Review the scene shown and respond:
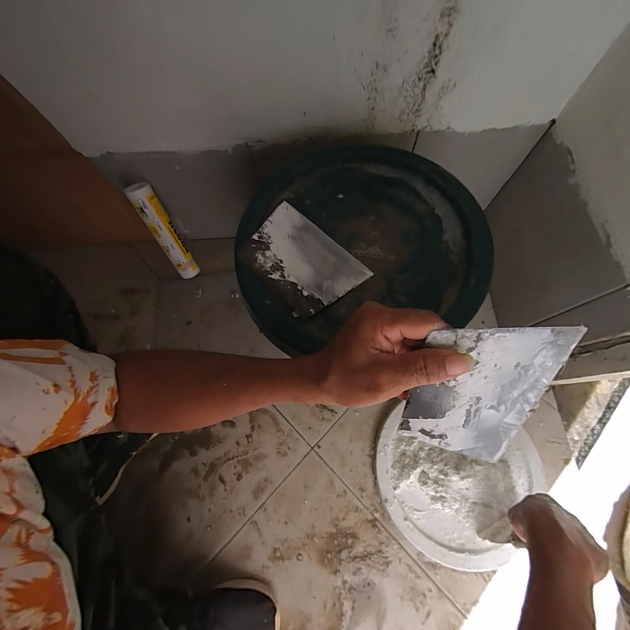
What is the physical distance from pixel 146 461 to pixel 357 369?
2.000 feet

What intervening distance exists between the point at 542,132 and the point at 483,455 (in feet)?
1.85

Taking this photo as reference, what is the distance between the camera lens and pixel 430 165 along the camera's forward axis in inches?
13.26

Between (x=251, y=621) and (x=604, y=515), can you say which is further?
(x=604, y=515)

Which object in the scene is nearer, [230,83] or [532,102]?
[230,83]

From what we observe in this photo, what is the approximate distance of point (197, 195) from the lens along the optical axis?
0.59 m

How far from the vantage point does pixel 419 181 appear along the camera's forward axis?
0.35 meters

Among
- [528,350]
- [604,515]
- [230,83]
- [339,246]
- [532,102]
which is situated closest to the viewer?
[528,350]

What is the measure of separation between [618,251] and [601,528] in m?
0.55

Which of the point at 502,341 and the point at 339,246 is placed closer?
the point at 502,341

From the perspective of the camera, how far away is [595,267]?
392 mm

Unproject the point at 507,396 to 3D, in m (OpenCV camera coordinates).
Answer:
(0.149, 0.063, 0.206)

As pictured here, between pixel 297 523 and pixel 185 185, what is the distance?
0.72 metres

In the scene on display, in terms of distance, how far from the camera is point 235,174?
0.54m

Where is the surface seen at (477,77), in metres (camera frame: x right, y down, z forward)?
(0.240, -0.350, 0.392)

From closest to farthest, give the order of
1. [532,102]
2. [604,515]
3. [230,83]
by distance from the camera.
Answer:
[230,83]
[532,102]
[604,515]

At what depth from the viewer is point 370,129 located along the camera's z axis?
0.45m

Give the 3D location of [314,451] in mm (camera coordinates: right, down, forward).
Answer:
(-2, 283, 550)

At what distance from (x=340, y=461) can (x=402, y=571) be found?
0.20 m

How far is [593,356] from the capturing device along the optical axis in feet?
1.35

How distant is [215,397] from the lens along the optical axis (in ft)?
0.85

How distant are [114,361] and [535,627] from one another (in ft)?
1.53

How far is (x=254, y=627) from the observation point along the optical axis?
43.3 centimetres
